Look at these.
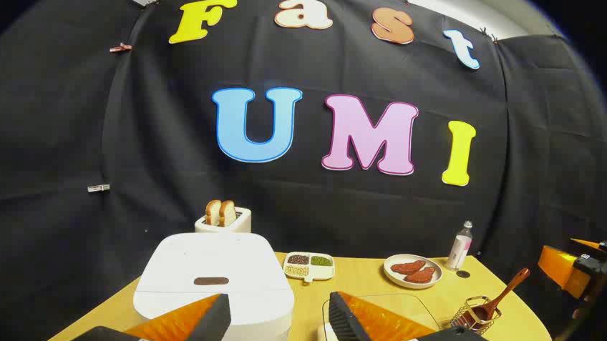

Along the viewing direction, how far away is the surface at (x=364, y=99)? 0.770 m
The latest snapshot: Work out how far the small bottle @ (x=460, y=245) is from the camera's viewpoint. 0.588 m
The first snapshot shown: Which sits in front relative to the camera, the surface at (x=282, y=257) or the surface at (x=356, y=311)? the surface at (x=356, y=311)
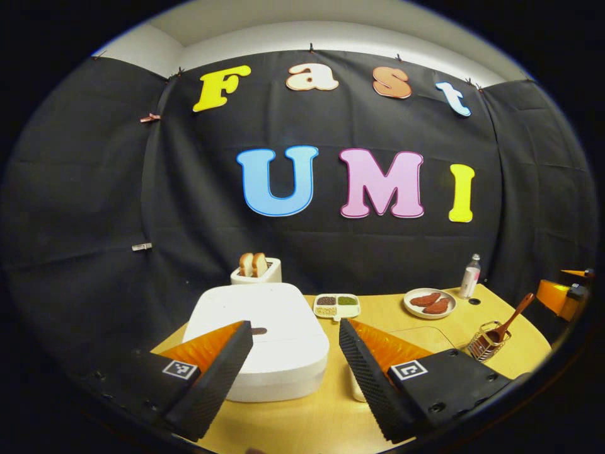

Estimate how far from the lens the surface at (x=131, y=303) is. 0.577 m
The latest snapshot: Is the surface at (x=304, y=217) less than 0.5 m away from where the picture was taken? nope
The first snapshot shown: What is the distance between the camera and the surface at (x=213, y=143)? 0.784 m
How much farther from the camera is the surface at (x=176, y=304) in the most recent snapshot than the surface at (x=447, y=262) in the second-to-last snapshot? 0.145 m
